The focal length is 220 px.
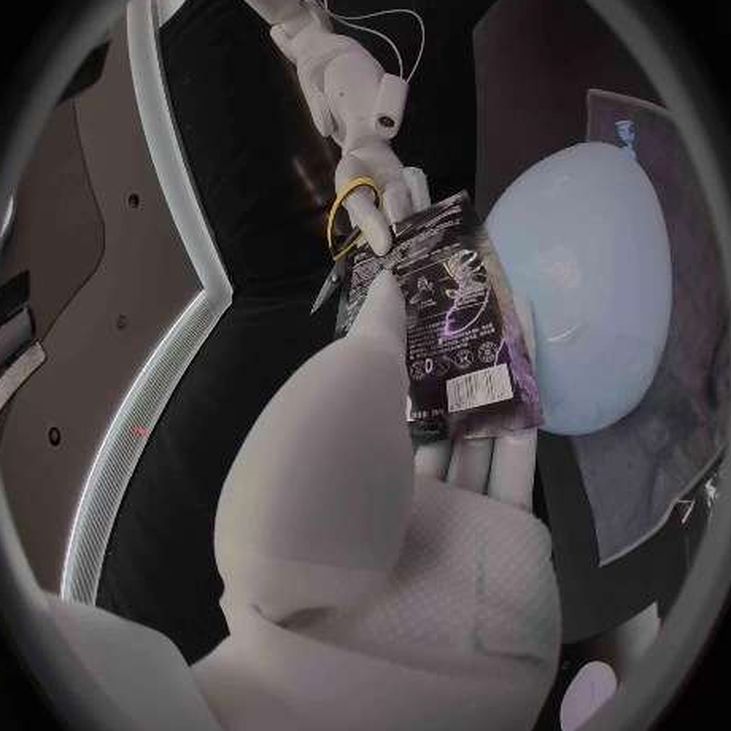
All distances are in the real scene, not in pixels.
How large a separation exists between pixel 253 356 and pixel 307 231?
26.33 inches

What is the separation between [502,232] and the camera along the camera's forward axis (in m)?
0.118

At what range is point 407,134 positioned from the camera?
0.816m

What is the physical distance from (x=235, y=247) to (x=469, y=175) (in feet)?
4.928

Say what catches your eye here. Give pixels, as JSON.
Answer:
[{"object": "packet", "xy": [456, 309]}, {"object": "grey cloth", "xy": [679, 412]}, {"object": "balloon", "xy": [591, 283]}]

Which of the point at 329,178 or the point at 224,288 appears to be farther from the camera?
the point at 224,288

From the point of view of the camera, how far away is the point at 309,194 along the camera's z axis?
3.413 ft

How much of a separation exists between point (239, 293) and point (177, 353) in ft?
2.048

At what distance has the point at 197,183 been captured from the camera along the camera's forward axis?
991mm

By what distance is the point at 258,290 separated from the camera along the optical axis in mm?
1430

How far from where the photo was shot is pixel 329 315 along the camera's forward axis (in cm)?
113.7

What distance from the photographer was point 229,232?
1207 mm

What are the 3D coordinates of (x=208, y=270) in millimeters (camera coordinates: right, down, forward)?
(-1113, -540, 1240)

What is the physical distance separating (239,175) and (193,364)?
1000mm

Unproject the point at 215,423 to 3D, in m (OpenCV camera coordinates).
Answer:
(-0.698, 0.217, 0.845)

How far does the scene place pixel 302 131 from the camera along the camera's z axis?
83.6cm

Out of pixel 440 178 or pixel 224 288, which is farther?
pixel 224 288

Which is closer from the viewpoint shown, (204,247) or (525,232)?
(525,232)
